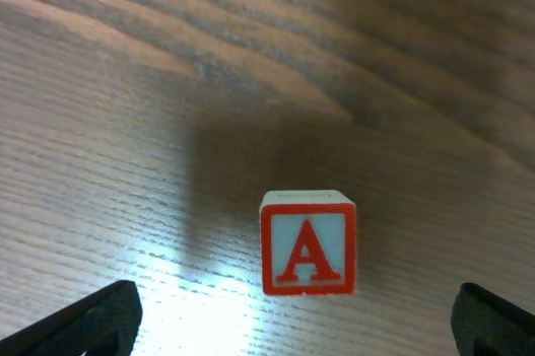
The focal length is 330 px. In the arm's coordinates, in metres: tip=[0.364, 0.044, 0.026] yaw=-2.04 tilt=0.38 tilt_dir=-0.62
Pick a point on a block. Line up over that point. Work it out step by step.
Block: pixel (308, 217)
Where the gripper would land: (290, 289)
Gap right in the image ≈ 0.005 m
Gap up in the image ≈ 0.023 m
Image right, in the arm's axes = (cos(yaw), sin(yaw)) = (cos(-2.04), sin(-2.04)) = (-0.452, -0.892)
Image up, in the arm's axes = (-sin(yaw), cos(yaw)) = (0.892, -0.452)
Move = gap right · image right + gap up · image up = 0.005 · (-0.452, -0.892) + 0.023 · (0.892, -0.452) = (0.018, -0.015) m
Target = tip + move = (0.364, 0.044) + (0.018, -0.015) = (0.382, 0.029) m
Length of the move = √(0.018² + (-0.015)²) = 0.023 m
Lined up before the move (within 0.02 m)? 0.023 ≥ 0.02, so no
